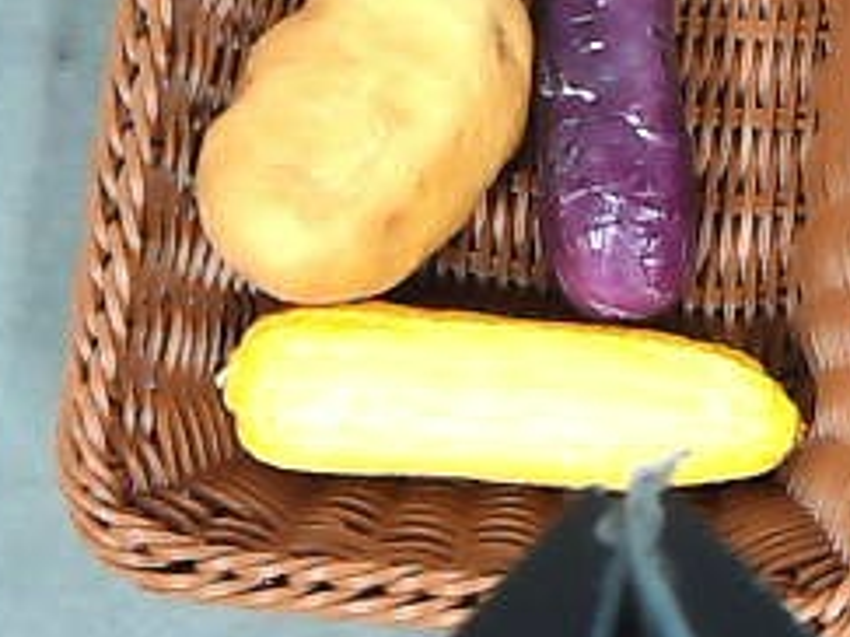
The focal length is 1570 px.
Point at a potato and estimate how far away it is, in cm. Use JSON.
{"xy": [358, 148], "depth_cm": 34.9}
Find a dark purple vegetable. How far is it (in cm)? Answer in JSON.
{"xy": [606, 82], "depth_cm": 36.2}
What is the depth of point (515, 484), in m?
0.387
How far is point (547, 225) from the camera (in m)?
0.366
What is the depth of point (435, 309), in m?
0.373
